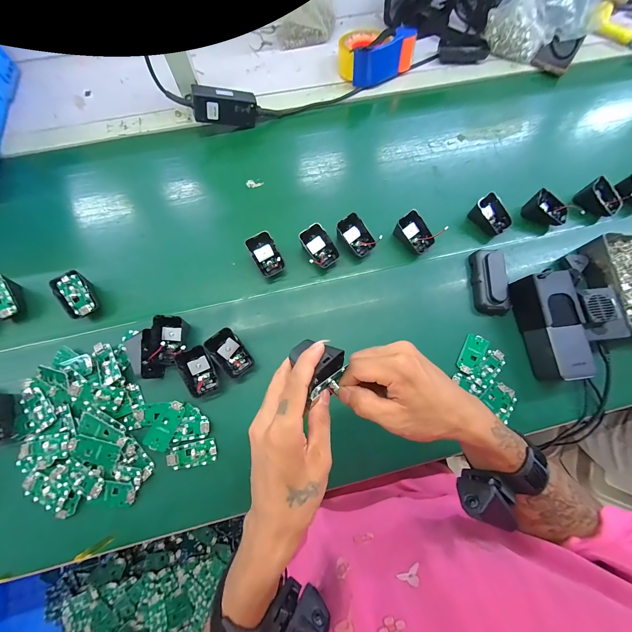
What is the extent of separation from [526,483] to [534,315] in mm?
261

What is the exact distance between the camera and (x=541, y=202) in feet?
1.604

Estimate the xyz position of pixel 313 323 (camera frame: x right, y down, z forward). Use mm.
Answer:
(-4, 13, 441)

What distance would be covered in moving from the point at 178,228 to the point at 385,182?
1.287 feet

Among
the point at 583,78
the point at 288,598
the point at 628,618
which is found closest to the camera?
the point at 628,618

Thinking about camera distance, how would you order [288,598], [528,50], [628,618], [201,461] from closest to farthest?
[628,618]
[288,598]
[201,461]
[528,50]

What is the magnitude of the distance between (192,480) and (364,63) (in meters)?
0.809

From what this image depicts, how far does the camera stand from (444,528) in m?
0.296

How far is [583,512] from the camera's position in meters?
0.260

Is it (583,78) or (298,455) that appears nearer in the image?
(298,455)

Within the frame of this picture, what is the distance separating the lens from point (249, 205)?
52.1 cm

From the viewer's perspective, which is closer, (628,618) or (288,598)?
(628,618)

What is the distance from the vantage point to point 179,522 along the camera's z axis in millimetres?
360

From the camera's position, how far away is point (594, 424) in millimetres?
423

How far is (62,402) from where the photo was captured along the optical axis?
1.249 ft

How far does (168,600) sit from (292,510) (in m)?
0.691

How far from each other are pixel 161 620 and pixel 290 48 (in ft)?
4.289

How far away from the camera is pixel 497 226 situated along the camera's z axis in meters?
0.487

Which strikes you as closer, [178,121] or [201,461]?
[201,461]

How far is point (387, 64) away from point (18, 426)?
2.978ft

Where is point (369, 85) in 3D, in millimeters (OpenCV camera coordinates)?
(117, -502, 595)

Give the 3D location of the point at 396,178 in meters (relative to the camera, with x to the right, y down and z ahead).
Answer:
(0.154, -0.265, 0.524)

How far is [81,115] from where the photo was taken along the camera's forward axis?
575mm
